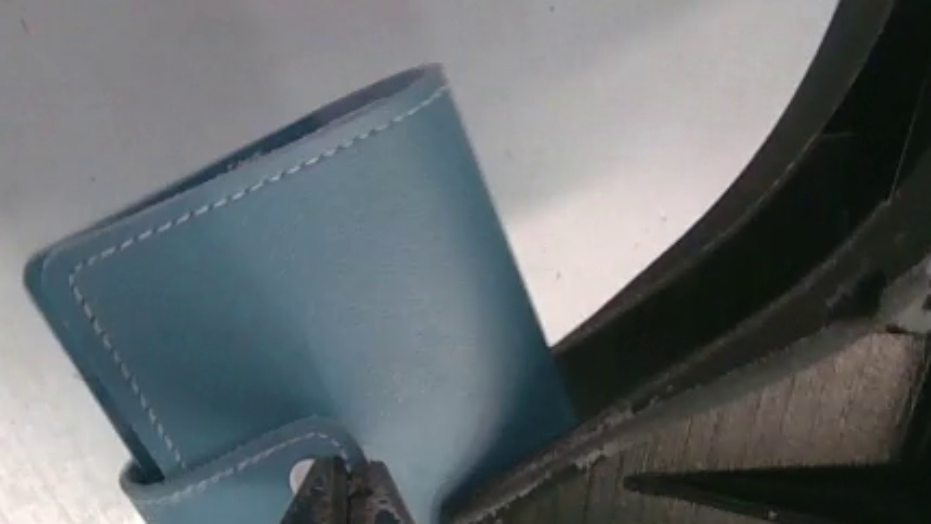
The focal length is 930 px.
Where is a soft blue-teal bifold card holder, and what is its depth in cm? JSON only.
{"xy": [289, 310], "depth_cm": 14.7}
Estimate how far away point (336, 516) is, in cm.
11.6
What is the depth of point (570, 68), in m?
0.271
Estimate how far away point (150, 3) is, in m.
0.209
